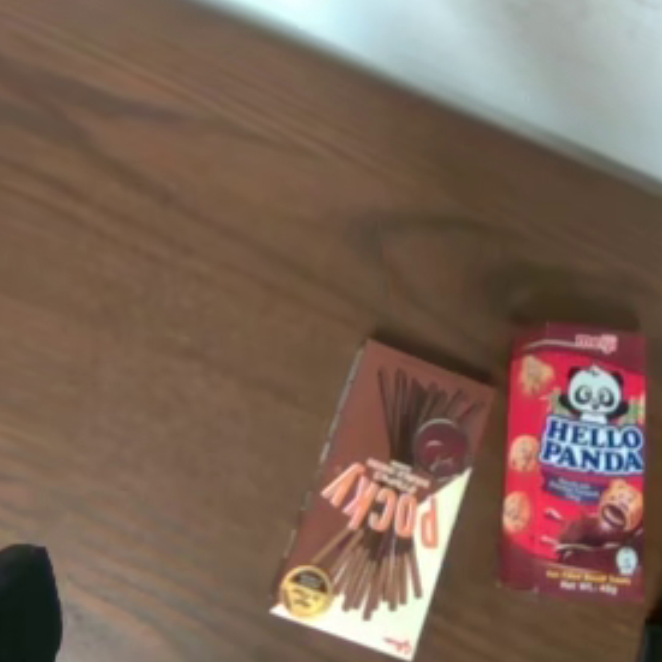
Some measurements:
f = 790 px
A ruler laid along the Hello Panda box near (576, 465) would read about six inches.
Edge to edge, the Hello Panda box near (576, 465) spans three inches.
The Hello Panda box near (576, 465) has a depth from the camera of sixteen inches.
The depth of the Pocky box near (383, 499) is sixteen inches.
